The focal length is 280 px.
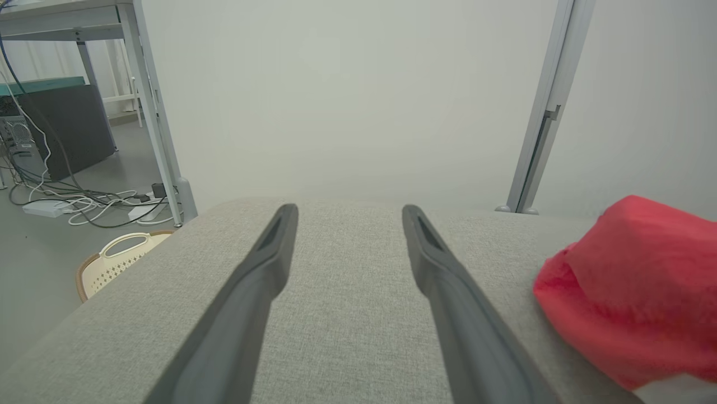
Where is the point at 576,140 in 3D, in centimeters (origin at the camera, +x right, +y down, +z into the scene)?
(51.0, -12.7, 63.4)

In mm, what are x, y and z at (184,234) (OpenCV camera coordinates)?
(-261, 59, 399)

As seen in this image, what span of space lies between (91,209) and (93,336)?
4.458 ft

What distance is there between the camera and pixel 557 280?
0.249 m

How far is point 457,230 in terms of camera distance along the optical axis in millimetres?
382

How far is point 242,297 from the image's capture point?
6.7 centimetres

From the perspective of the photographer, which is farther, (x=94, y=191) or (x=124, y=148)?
(x=124, y=148)

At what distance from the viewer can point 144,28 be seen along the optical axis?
0.692 meters

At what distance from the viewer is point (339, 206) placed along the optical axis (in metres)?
0.458

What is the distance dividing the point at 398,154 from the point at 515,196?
32.6 cm

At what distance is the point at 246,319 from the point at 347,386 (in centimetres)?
17.2

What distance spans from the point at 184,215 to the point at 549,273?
1040mm

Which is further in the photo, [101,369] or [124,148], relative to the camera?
[124,148]

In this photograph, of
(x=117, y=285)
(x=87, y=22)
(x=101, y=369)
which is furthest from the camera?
(x=87, y=22)

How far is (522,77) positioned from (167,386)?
0.740 metres

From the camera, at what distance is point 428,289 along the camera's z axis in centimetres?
8.0

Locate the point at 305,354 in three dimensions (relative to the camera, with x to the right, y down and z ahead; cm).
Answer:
(-4.4, 12.8, 21.7)

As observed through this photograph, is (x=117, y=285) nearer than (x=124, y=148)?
Yes

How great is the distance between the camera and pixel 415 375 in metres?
0.203

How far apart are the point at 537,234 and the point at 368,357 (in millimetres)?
297

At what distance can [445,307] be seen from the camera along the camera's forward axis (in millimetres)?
70

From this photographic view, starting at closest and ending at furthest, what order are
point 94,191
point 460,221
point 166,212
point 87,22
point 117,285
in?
1. point 117,285
2. point 460,221
3. point 87,22
4. point 166,212
5. point 94,191

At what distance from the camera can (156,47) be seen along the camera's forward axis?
2.324ft
